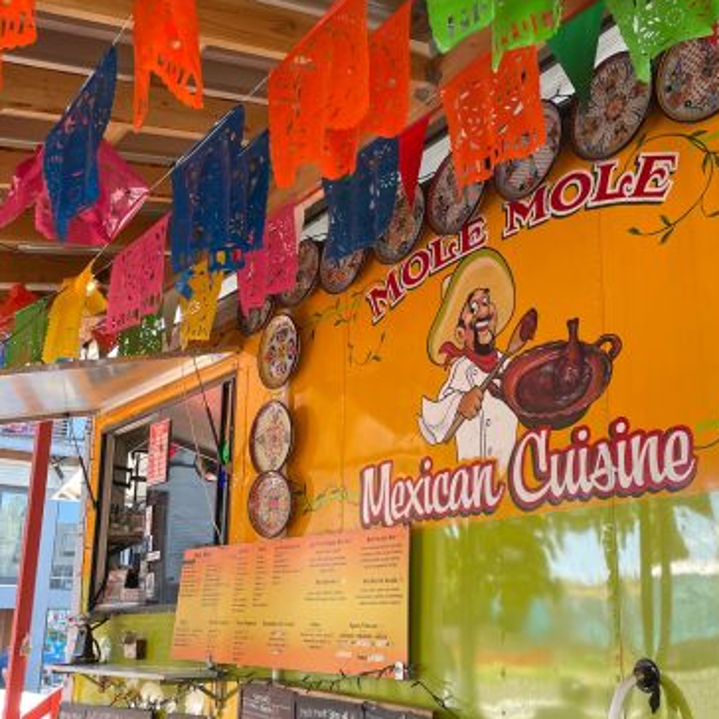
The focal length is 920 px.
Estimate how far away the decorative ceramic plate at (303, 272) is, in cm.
425.8
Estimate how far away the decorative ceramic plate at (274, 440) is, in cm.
427.3
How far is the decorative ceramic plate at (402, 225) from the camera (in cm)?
361.5
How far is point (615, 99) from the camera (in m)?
2.775
